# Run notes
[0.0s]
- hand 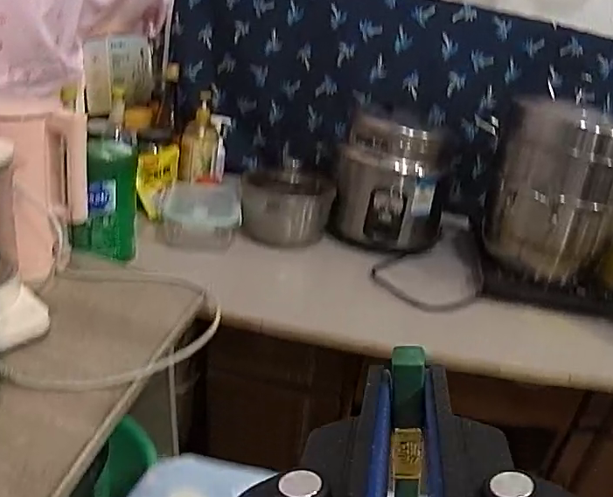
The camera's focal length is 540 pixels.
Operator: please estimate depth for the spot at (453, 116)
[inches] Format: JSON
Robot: {"value_in": 46.9}
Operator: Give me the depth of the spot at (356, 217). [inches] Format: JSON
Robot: {"value_in": 41.0}
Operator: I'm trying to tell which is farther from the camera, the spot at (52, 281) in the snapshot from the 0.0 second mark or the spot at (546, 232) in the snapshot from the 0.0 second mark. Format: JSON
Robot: {"value": "spot at (546, 232) in the snapshot from the 0.0 second mark"}
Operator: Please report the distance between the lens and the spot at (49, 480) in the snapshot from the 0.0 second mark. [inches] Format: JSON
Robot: {"value_in": 16.6}
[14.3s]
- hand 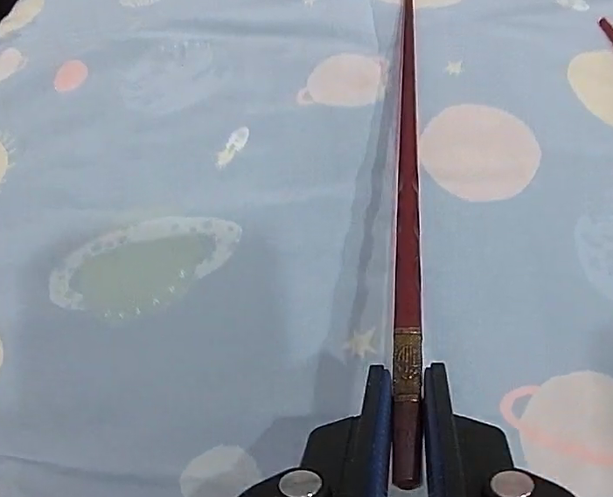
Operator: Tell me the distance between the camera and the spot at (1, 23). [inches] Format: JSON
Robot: {"value_in": 11.9}
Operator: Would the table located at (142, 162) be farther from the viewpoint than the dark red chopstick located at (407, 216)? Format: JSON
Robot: {"value": true}
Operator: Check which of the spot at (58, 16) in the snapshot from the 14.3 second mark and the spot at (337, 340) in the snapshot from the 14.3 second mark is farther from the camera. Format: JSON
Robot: {"value": "spot at (58, 16) in the snapshot from the 14.3 second mark"}
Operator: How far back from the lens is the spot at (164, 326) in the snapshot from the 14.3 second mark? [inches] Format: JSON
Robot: {"value_in": 6.8}
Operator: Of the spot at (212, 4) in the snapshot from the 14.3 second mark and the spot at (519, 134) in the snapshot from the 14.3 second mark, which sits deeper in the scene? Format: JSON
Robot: {"value": "spot at (212, 4) in the snapshot from the 14.3 second mark"}
